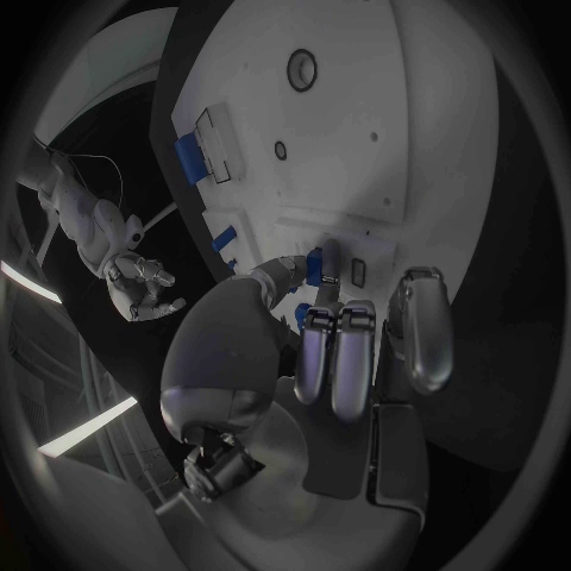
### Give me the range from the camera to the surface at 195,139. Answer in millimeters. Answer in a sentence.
The surface at 195,139 lies at roughly 172 millimeters from the camera.

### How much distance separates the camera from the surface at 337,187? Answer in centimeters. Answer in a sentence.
From where the picture was taken, the surface at 337,187 is about 9.9 centimeters away.

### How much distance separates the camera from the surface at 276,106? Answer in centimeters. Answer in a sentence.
The surface at 276,106 is at a depth of 8.8 centimeters.

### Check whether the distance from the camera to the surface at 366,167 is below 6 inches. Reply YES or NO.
YES.

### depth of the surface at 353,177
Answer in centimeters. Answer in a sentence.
The depth of the surface at 353,177 is 8.7 centimeters.

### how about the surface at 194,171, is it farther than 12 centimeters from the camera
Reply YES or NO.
YES.

